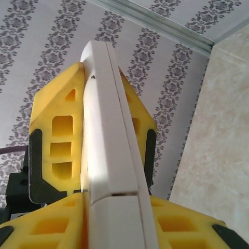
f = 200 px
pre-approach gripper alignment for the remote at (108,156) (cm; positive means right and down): -0.2, -3.5
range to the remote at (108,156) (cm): 6.7
